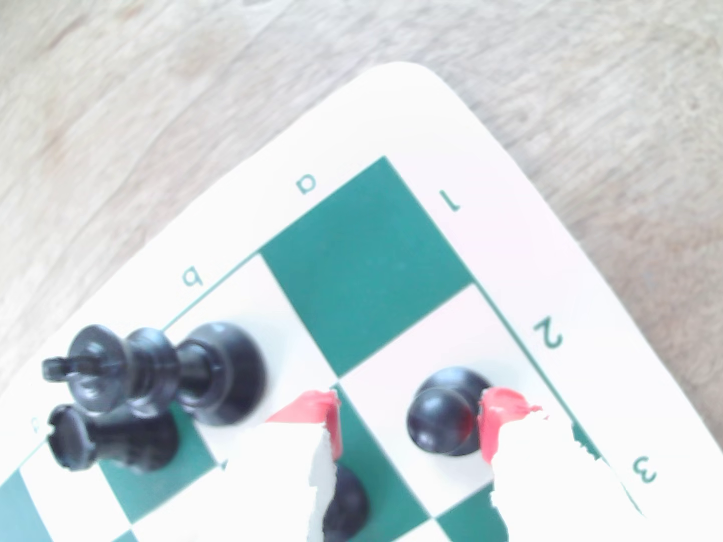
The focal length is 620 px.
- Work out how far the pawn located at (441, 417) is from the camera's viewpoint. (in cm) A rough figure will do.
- 12 cm
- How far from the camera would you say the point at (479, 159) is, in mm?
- 136 mm
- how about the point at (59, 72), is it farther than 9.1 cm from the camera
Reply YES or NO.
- YES
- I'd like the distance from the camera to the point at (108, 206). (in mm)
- 165 mm
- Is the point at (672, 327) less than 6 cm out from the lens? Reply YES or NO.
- NO
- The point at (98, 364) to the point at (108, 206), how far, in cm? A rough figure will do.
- 8 cm
